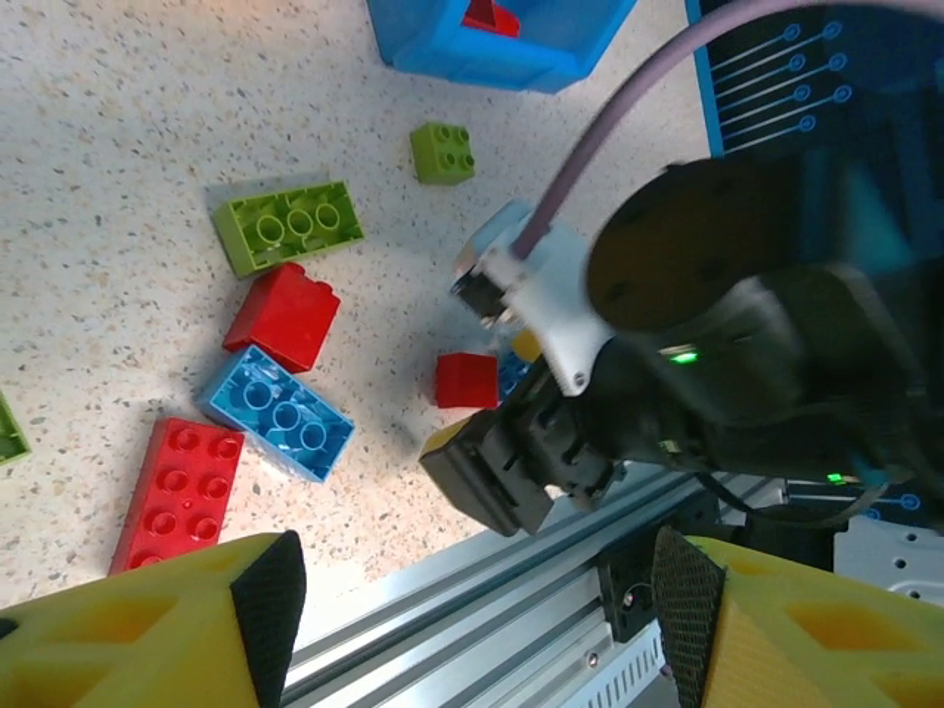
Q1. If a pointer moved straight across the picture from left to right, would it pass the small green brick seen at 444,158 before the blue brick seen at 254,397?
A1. no

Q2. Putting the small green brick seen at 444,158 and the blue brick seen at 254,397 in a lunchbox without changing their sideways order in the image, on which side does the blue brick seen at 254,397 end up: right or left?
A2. left

